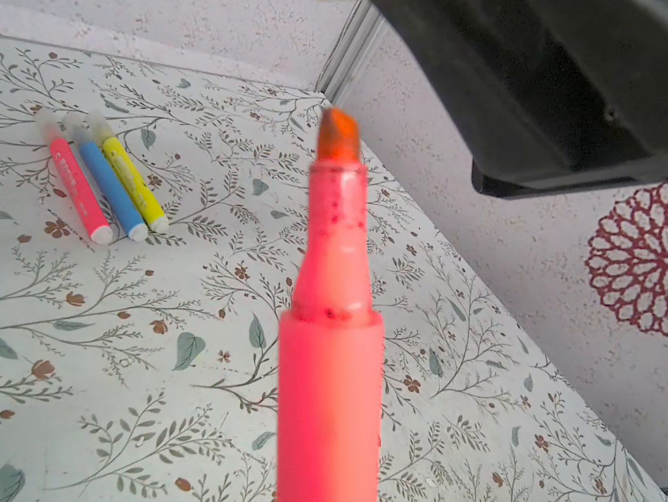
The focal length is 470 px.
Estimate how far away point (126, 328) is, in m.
0.32
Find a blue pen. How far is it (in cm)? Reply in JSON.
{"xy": [128, 215], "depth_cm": 36.7}
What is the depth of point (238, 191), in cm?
48.5
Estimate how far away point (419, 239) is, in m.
0.63
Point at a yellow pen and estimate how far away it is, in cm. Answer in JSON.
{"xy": [105, 136], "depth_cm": 42.5}
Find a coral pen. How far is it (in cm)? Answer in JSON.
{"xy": [330, 323], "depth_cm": 6.4}
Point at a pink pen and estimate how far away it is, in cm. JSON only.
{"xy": [72, 174], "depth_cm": 36.3}
